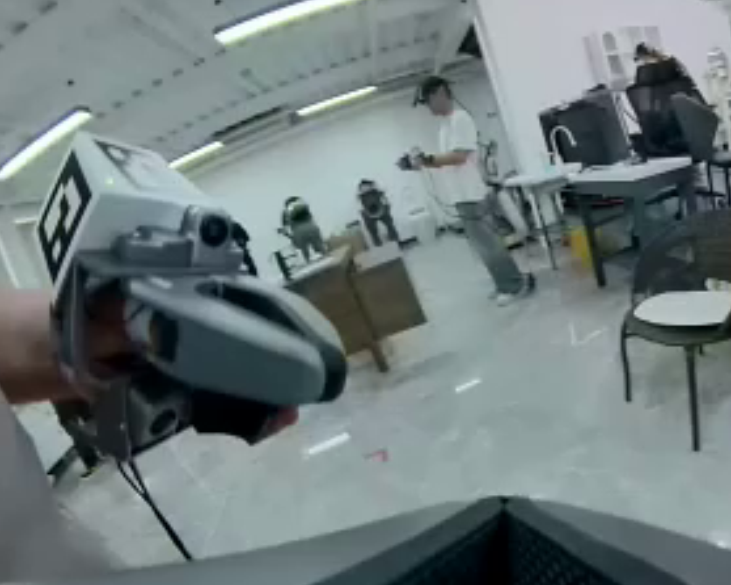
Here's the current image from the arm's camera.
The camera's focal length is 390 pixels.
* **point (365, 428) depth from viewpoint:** 6.8ft.
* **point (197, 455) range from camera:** 8.8ft.
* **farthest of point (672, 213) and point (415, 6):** Point (415, 6).
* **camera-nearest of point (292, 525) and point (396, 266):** Point (292, 525).
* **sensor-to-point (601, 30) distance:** 12.2ft.
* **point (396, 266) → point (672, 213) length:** 6.5ft.
